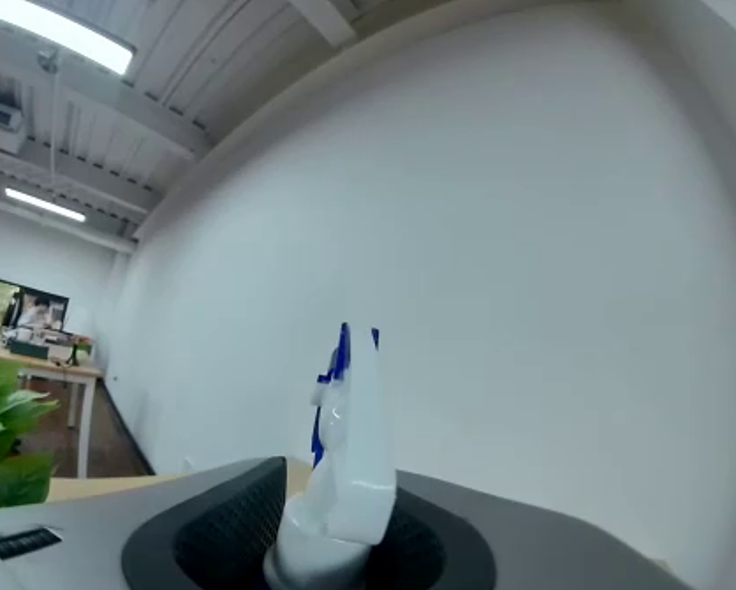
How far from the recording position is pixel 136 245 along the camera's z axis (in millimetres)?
3436

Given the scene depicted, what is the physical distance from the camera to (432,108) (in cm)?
93.2

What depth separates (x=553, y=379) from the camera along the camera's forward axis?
535 mm

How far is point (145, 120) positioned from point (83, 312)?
177.0cm

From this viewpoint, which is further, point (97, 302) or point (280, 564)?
point (97, 302)

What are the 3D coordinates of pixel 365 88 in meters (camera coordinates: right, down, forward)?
(0.023, -1.030, 1.183)

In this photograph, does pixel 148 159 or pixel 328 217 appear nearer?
pixel 328 217

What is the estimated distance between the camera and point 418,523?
0.059 metres

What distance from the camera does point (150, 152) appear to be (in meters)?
2.338

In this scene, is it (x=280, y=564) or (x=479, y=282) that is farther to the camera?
(x=479, y=282)

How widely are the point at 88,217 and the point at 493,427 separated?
607.5 centimetres

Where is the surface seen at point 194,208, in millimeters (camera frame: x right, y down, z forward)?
(-1530, -825, 2051)

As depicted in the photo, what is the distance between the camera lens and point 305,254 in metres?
1.070

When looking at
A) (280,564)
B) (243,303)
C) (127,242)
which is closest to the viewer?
(280,564)

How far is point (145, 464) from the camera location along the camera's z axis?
59.71 inches

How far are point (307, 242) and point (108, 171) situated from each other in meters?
3.898

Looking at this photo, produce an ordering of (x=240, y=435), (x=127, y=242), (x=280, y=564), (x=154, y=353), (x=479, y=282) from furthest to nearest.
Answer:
1. (x=127, y=242)
2. (x=154, y=353)
3. (x=240, y=435)
4. (x=479, y=282)
5. (x=280, y=564)

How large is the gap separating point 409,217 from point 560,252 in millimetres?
444

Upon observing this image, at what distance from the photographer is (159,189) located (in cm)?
301.6

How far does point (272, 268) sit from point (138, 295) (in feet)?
8.718

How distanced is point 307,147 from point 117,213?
15.056ft

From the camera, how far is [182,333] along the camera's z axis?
1.555 m

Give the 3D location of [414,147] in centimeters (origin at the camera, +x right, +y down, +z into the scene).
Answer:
(18.0, -53.5, 92.5)
